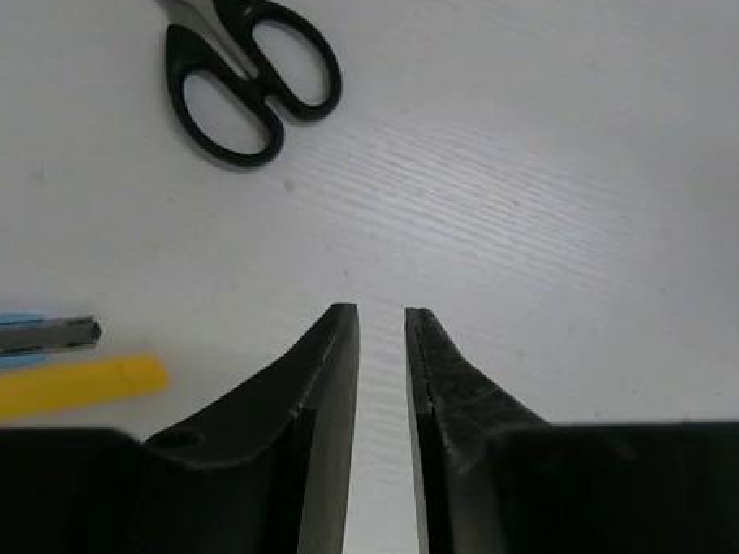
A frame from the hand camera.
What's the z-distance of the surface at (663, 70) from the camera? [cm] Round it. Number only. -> 28
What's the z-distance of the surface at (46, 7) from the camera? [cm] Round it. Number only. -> 23
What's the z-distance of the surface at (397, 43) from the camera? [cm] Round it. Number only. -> 26
